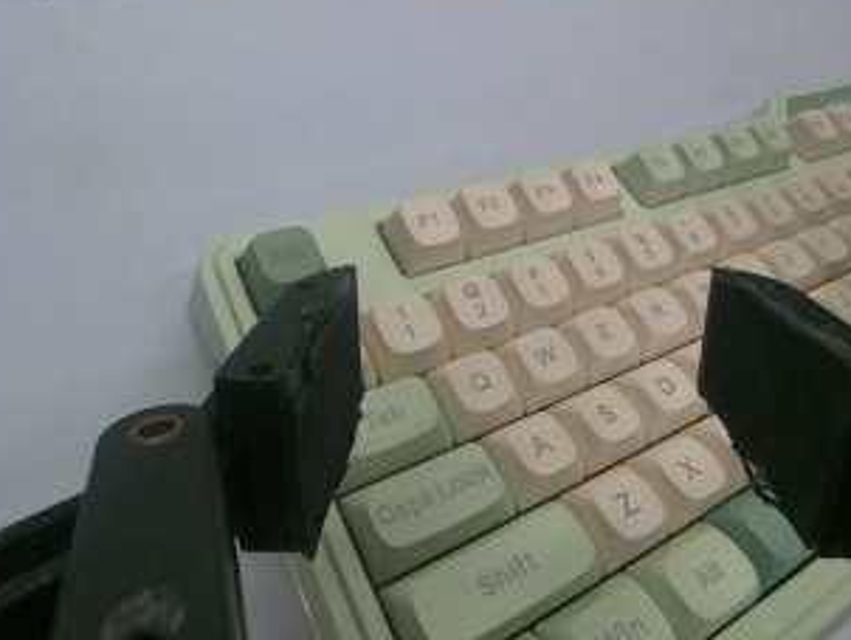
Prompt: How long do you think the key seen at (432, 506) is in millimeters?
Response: 31 millimetres.

